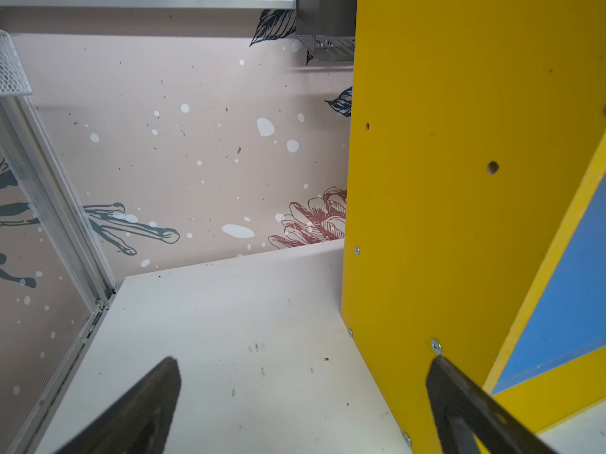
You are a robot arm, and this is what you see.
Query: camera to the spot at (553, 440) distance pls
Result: 26.3 centimetres
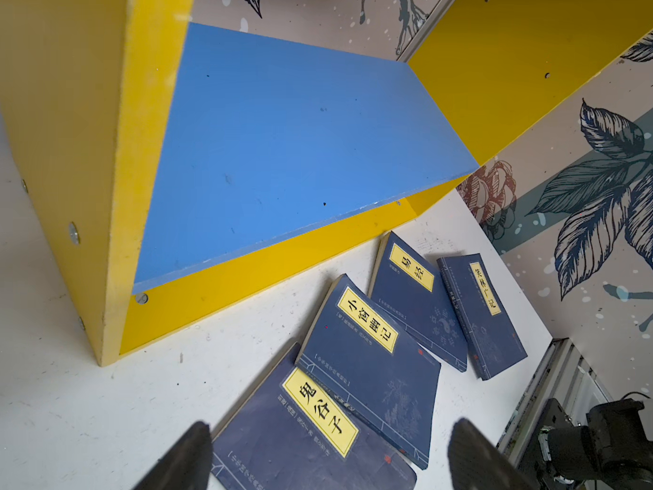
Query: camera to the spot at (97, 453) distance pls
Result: 23.1 centimetres
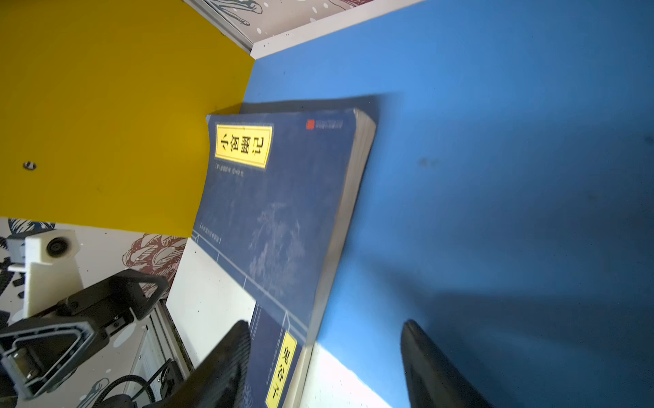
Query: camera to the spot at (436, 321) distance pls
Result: 10.0 centimetres
